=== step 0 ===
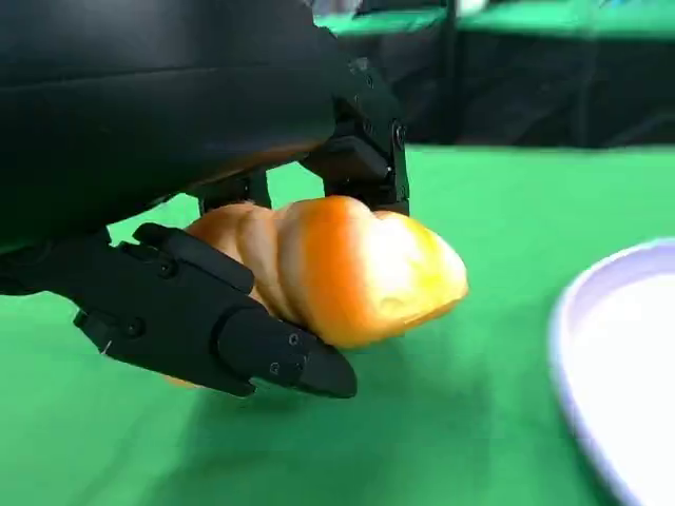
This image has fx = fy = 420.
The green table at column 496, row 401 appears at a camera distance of 15.9 cm.
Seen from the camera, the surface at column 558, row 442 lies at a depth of 14.1 cm.
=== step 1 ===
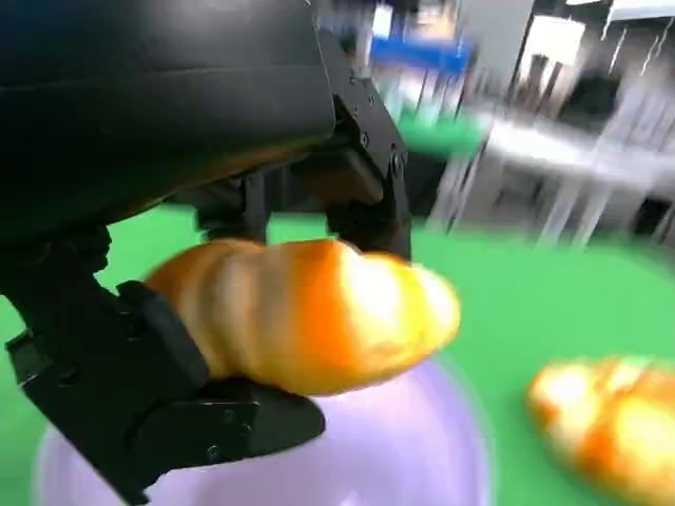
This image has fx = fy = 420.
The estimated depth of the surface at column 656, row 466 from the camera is 19.7 cm.
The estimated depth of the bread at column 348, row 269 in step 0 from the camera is 11.1 cm.
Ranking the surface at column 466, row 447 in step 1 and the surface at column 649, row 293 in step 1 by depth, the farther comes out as the surface at column 649, row 293 in step 1.
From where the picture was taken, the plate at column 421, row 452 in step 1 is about 21.0 cm away.
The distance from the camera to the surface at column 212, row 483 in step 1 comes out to 18.0 cm.
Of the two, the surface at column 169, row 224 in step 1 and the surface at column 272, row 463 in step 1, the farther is the surface at column 169, row 224 in step 1.
